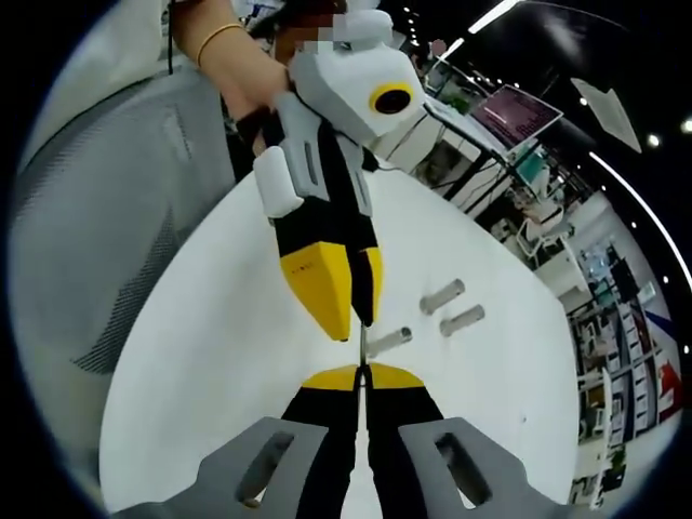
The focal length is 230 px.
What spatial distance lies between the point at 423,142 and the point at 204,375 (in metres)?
1.724

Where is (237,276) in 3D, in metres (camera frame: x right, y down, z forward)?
(-0.118, 0.013, 0.202)

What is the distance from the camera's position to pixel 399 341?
7.13 inches

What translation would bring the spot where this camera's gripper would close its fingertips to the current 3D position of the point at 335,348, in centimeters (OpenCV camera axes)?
(-2.6, 2.2, 8.6)

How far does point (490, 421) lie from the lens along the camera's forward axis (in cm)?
23.8

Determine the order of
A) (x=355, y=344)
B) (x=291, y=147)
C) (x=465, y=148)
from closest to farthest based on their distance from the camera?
(x=291, y=147), (x=355, y=344), (x=465, y=148)

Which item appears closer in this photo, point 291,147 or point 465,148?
point 291,147

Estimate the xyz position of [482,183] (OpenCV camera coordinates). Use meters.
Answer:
(1.086, -0.698, 1.698)

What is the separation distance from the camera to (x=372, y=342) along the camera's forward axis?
0.220 metres

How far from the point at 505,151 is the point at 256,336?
657 millimetres

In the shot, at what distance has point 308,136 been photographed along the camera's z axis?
10.5 centimetres

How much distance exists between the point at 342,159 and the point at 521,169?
186.8cm

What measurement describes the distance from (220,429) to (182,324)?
3.76 inches

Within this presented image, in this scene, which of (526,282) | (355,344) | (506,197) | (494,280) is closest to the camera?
(355,344)

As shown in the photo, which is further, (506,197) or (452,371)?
(506,197)

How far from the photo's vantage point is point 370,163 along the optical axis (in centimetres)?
41.1

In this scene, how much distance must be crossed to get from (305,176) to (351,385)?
0.307ft

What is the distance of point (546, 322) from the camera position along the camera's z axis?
0.505 m

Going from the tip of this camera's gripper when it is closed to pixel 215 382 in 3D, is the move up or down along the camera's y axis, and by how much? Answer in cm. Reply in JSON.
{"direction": "down", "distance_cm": 3.6}

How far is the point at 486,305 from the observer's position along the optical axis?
373mm

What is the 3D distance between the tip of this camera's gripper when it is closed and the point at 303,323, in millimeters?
102

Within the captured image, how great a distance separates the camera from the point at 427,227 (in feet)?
1.343

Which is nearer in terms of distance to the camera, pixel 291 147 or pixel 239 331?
pixel 291 147

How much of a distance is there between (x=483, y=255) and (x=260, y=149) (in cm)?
49.4

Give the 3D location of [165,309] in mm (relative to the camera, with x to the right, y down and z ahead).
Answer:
(-172, 42, 148)

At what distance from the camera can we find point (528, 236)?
179.4cm

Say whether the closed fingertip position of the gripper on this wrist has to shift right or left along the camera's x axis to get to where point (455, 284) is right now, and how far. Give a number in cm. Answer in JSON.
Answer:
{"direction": "right", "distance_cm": 11.0}
